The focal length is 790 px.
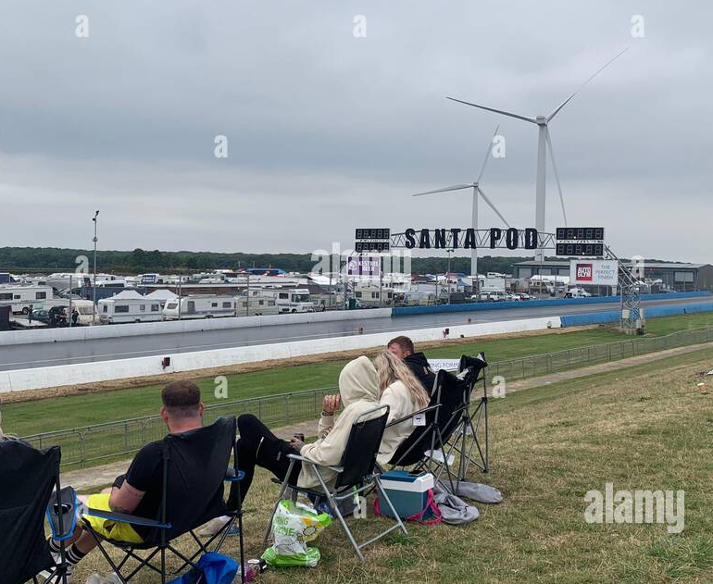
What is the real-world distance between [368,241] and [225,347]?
33.2 m

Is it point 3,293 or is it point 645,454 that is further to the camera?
point 3,293

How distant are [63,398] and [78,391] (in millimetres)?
1582

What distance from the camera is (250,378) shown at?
3291cm

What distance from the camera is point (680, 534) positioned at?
590cm

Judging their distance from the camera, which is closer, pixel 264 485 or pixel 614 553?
pixel 614 553

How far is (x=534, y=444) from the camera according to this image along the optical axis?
955 cm

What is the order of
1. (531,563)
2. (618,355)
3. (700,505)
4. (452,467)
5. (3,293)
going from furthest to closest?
(3,293) > (618,355) > (452,467) > (700,505) > (531,563)

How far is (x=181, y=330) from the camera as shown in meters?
51.6

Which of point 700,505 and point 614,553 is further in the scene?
point 700,505

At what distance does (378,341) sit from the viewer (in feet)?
145

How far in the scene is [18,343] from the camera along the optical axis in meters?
43.9

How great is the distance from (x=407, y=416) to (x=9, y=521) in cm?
330

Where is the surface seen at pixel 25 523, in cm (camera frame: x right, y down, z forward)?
(-165, 115, 392)

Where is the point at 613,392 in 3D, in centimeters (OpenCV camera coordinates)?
(560, 221, 1717)

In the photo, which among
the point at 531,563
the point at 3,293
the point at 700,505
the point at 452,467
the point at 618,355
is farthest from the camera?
the point at 3,293

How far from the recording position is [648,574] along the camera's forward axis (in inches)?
202

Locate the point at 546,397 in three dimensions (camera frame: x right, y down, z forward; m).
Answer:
(5.41, 3.01, 22.40)

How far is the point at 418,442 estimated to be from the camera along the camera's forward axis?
671cm

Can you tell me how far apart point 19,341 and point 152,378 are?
14942mm

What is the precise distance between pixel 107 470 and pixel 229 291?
49803 mm

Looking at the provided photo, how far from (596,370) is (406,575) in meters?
26.0

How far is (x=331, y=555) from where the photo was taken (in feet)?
18.6
